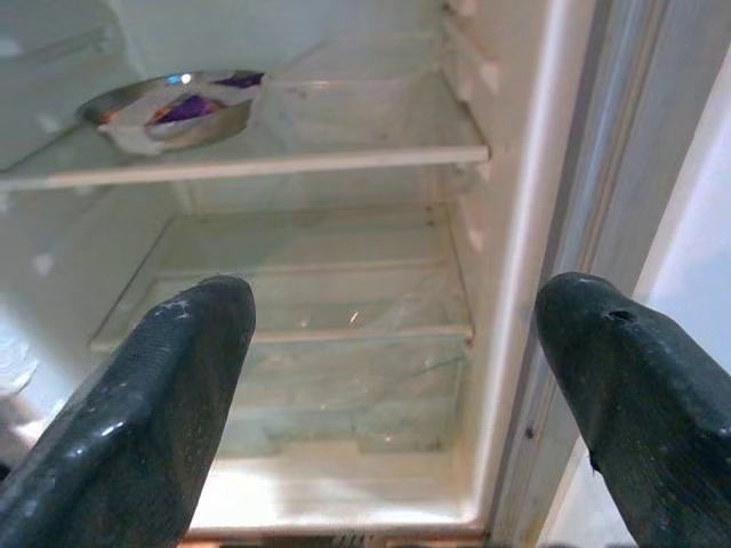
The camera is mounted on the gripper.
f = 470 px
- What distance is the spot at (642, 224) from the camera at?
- 19.7 cm.
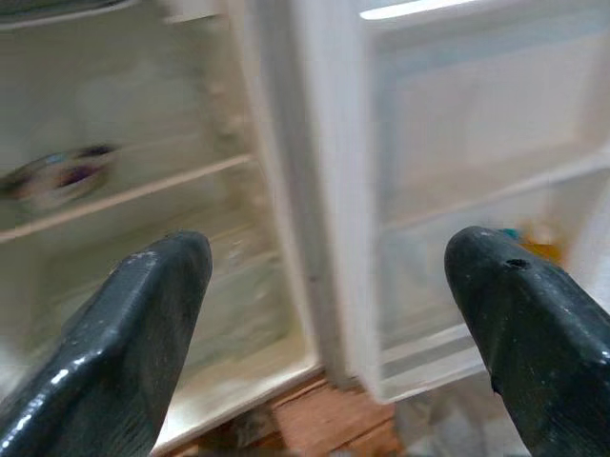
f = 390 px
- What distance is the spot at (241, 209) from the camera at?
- 82.7 cm.
